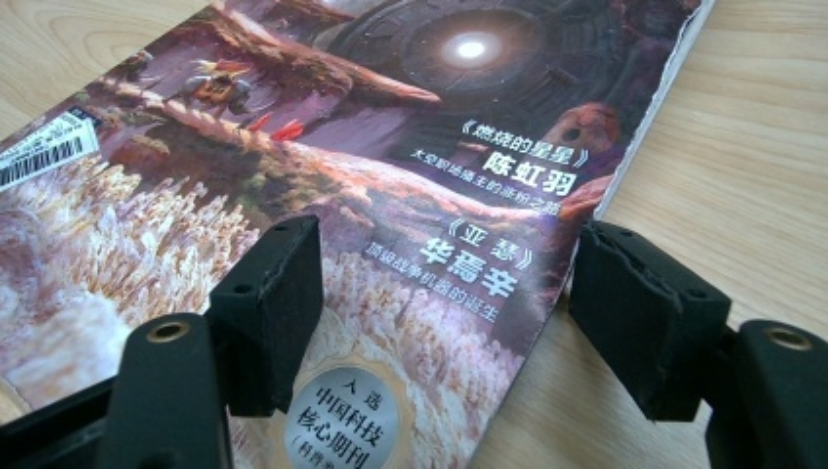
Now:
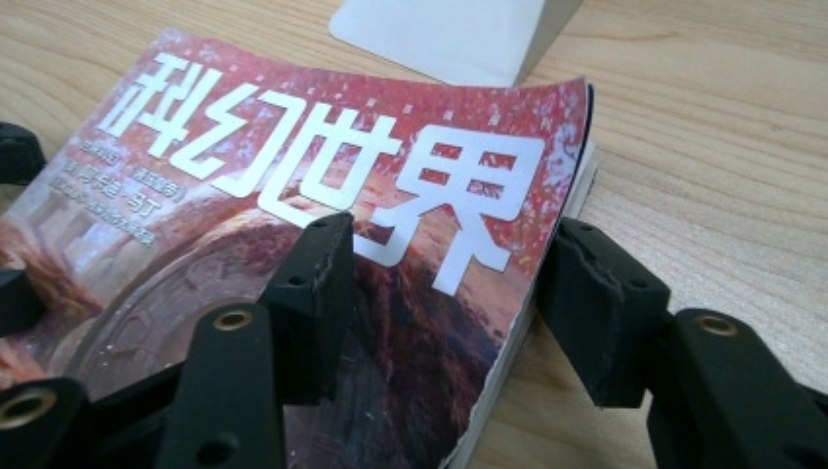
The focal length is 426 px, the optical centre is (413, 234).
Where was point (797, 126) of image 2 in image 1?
out of view
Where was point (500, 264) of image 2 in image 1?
moved
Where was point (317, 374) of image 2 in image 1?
on the gripper
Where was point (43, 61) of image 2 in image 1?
out of view
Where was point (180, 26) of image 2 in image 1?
out of view
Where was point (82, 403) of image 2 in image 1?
on the gripper
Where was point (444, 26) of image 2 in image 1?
out of view
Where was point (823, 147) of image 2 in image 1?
out of view
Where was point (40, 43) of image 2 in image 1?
out of view
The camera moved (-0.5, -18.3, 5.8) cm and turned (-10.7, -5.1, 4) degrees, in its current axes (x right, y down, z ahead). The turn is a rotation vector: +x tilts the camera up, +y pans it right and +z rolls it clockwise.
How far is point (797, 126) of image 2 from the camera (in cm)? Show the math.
Same point in image 1: out of view, so can't triangulate
Depth by eye ≈ 11.7 cm
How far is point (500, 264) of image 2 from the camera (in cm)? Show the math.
Same point in image 1: it moved, so can't triangulate
Depth by eye ≈ 8.1 cm
